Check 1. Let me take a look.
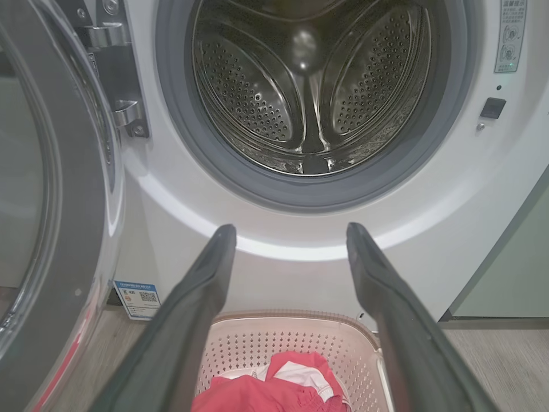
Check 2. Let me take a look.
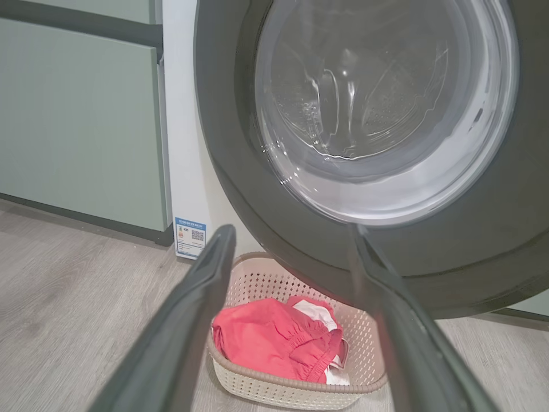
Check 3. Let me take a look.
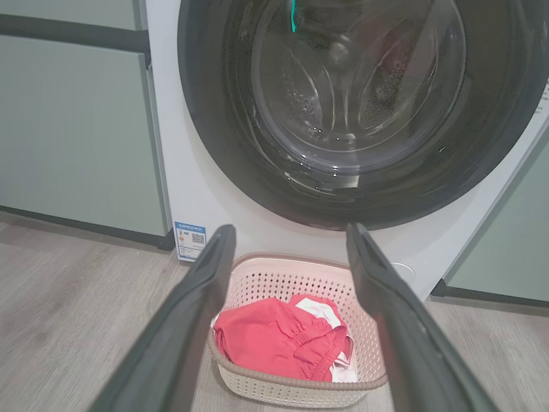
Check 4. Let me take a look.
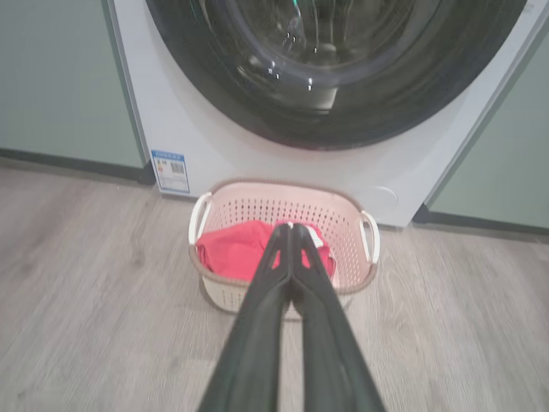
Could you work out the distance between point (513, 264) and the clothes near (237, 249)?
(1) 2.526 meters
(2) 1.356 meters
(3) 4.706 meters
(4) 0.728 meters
4
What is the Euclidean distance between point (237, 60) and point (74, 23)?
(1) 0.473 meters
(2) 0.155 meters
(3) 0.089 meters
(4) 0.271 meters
4
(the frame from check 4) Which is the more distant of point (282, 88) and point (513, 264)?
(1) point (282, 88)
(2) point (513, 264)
2
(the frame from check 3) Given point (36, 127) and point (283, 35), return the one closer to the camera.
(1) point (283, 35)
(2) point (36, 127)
1
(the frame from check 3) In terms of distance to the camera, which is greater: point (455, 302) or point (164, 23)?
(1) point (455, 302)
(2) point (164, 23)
1
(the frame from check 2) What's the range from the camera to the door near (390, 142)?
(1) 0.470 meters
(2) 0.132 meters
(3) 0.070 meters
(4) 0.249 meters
1
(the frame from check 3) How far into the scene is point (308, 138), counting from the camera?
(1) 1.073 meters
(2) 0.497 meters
2
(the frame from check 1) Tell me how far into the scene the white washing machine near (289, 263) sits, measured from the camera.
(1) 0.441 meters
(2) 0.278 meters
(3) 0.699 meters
1
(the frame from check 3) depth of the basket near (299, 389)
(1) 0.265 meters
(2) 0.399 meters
2
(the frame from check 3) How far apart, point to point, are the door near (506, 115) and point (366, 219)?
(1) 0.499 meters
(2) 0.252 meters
2
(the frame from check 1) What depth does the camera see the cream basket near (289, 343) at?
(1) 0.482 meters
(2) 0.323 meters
1
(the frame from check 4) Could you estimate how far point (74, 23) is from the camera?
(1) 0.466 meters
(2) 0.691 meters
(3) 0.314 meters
1
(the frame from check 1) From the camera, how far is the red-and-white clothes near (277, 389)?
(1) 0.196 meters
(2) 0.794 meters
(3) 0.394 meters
3
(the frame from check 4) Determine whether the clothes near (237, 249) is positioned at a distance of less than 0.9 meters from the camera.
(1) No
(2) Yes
2
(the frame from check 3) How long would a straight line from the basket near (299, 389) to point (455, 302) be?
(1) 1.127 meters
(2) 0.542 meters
2
